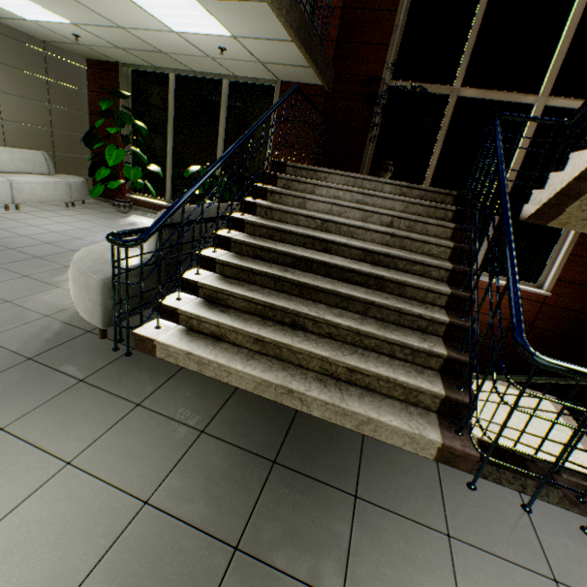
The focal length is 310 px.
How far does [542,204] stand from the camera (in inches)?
135

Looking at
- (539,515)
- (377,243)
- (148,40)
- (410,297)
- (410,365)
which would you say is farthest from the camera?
(148,40)

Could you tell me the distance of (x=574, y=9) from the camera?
4.82m

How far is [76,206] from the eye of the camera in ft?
23.9

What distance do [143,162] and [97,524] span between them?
7839mm

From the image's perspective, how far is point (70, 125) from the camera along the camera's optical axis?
7.38 meters

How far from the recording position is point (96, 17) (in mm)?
4629

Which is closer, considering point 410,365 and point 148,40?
point 410,365

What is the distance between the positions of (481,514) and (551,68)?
6.75 metres

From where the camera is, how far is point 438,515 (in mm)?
1768

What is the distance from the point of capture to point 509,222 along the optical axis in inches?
90.2

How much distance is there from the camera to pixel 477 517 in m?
1.80

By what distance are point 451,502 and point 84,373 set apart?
8.55ft

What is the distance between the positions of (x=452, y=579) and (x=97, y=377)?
2448 millimetres

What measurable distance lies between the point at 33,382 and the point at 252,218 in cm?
250

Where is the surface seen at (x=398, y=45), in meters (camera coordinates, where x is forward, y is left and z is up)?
(5.63, -1.92, 4.53)

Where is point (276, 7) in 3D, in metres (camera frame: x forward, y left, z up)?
(3.22, 0.18, 3.01)

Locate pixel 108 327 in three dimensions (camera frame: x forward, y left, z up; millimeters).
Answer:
(2647, 1596, -296)

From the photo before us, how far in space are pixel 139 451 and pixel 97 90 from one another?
29.9 ft

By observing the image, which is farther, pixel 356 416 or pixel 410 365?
pixel 410 365

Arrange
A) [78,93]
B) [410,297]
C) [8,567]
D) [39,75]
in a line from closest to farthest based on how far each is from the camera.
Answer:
[8,567]
[410,297]
[39,75]
[78,93]

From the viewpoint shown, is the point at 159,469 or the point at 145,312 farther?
the point at 145,312

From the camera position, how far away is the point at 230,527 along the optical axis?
1.52m
